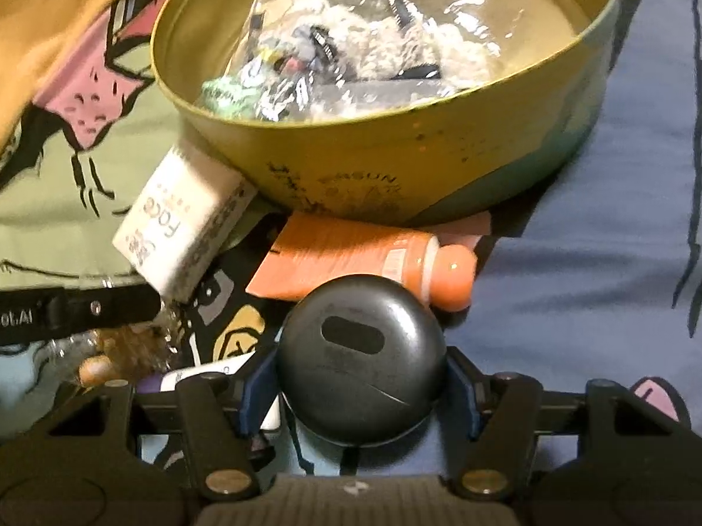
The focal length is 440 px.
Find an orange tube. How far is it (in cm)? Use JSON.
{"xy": [363, 258], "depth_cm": 18.7}
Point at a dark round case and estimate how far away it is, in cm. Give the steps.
Pixel: (360, 361)
Endpoints: (322, 285), (402, 435)
Size in the image = √((402 − 322)² + (435 − 285)²) = 170 px
True size ≈ 5.2 cm
Depth = focal length × true size ÷ size in the image = 440 × 5.2 ÷ 170 = 13.5 cm
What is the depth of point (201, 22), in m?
0.270
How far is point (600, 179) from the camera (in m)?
0.196
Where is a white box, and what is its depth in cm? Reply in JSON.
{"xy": [181, 229], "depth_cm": 21.3}
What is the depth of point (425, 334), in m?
0.125
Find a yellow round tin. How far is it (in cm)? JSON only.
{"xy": [422, 164], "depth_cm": 17.2}
